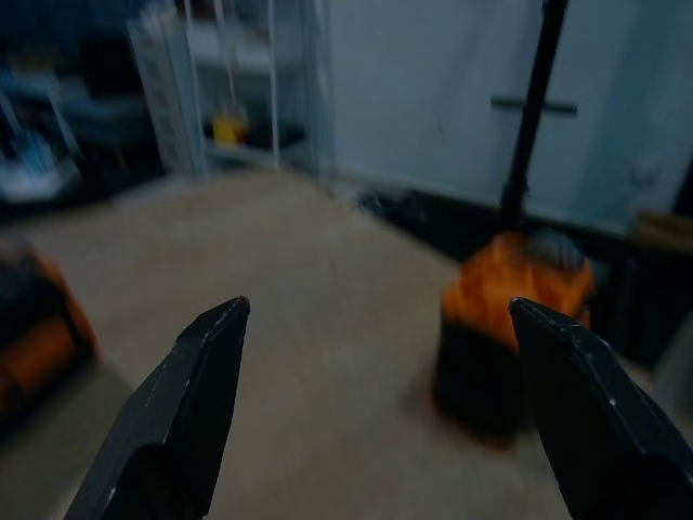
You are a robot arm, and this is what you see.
Less than 440mm from the camera: is that where the surface at (336, 408) is?
a: Yes
b: No

a: Yes

Less than 200mm from the camera: is that where the surface at (54, 369) is?
a: Yes
b: No

b: No

Less than 370mm from the camera: is that where the surface at (378, 362) is?
a: Yes
b: No

a: Yes

Less than 140mm from the camera: is that where the surface at (218, 340) is?
a: No
b: Yes

b: Yes

Less than 700mm from the camera: is that where the surface at (302, 300) is?
a: Yes
b: No

a: Yes

Less than 40mm from the camera: is that where the surface at (576, 356) is?
a: Yes
b: No

b: No

Could you tell me how far apart the surface at (54, 369) and the surface at (576, 356) really are?
a: 284mm
b: 150mm

a: 284mm

The surface at (533, 333) — depth?
a: 186mm
b: 97mm
c: 51mm

b: 97mm

